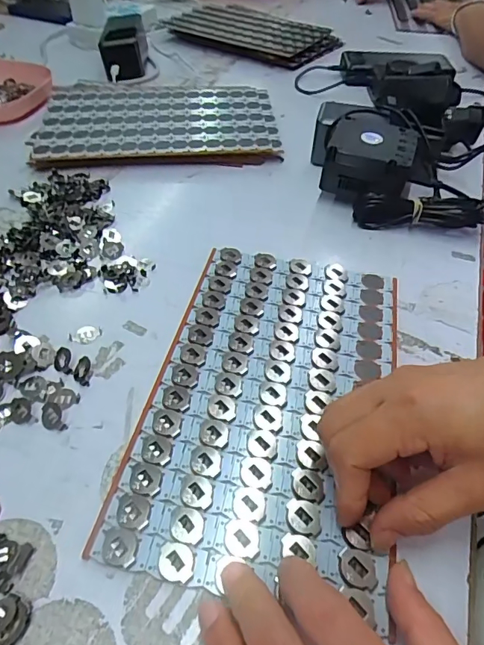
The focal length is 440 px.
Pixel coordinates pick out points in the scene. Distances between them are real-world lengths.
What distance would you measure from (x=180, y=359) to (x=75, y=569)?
0.14 meters

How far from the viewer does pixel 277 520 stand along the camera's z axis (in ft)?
0.79

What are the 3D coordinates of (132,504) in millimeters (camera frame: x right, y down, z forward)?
(-60, 99, 242)

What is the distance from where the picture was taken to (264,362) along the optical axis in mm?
308

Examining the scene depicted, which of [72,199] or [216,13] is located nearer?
[72,199]

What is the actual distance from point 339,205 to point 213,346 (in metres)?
0.21

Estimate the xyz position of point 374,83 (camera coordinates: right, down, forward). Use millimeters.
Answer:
(176, -319, 590)

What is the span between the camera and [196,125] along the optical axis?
0.52 metres

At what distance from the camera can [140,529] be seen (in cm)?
23.3

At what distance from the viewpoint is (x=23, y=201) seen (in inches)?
17.28

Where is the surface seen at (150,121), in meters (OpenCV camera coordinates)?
(-0.107, -0.235, 0.517)

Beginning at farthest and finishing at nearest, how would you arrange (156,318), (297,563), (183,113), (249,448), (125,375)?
(183,113) → (156,318) → (125,375) → (249,448) → (297,563)

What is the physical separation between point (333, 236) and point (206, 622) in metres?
0.32

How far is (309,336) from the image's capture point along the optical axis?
0.33 metres

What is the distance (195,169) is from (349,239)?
0.19m

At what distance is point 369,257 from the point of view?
38.5 centimetres

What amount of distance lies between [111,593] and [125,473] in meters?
0.06

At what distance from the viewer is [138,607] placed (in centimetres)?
21.6

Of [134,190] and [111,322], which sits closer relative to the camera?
[111,322]

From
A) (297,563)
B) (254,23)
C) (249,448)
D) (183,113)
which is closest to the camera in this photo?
(297,563)

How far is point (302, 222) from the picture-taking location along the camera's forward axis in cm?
42.2

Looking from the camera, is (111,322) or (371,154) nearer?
(111,322)

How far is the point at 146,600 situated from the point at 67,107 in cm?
53.7
